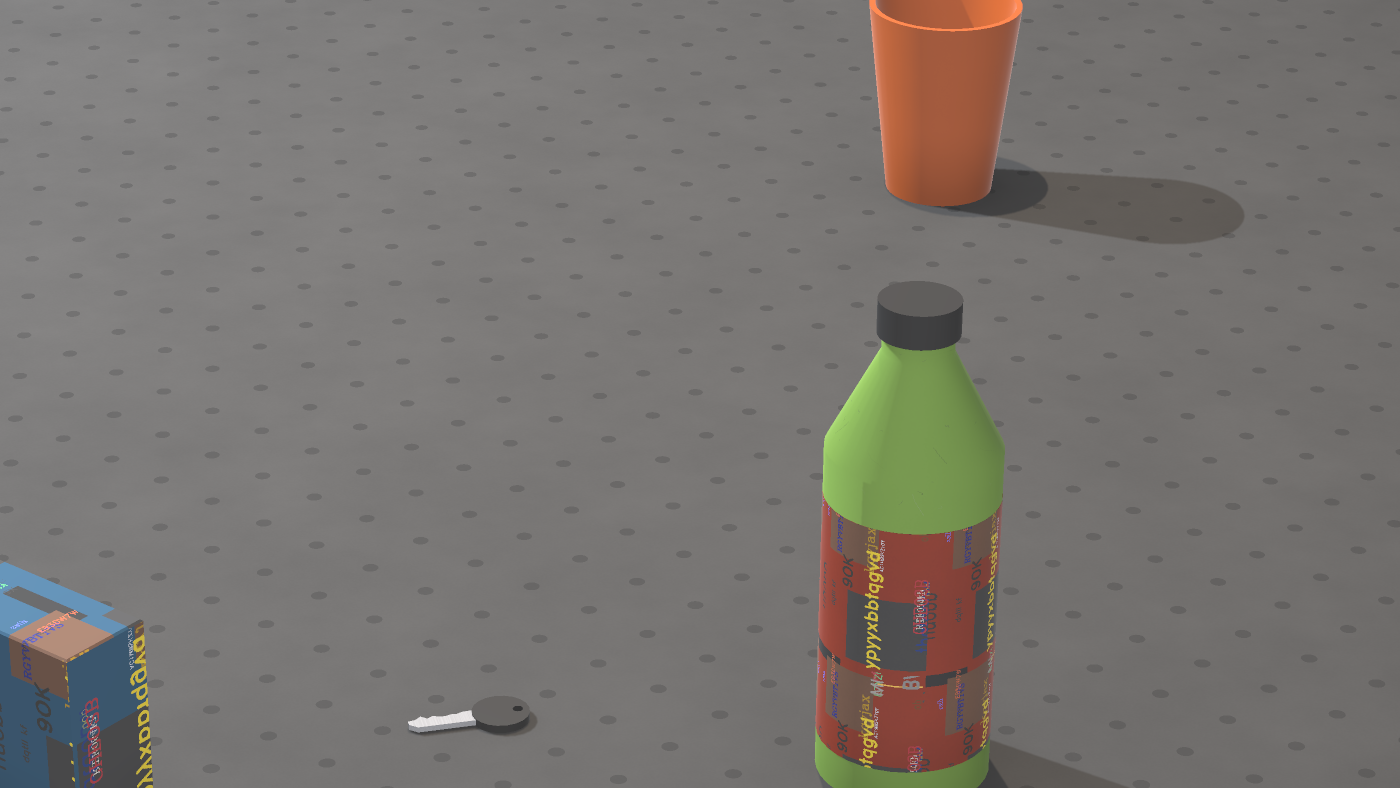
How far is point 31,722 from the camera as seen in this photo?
4.421 feet

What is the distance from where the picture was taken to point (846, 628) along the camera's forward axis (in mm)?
1388

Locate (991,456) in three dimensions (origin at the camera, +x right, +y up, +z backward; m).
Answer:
(0.103, -0.022, -1.365)

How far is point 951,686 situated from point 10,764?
13.18 inches

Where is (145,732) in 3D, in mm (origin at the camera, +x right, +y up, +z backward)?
(-196, -119, -1368)

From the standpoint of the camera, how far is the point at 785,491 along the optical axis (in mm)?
1631

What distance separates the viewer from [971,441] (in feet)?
4.458

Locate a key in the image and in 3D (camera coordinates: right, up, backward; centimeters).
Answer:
(481, 716), at (-8.2, -12.1, -145.7)

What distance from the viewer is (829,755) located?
1.418 meters

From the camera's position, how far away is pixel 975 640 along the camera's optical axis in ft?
4.560

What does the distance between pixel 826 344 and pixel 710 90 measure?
314 mm

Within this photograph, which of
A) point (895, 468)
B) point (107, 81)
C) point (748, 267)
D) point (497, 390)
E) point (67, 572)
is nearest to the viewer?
point (895, 468)

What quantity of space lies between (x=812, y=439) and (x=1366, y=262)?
1.087ft

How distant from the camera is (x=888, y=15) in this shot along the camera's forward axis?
1.908m

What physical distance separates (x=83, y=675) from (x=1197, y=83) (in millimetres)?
904

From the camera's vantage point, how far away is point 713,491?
5.349 feet

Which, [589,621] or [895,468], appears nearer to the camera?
[895,468]

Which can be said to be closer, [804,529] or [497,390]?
[804,529]
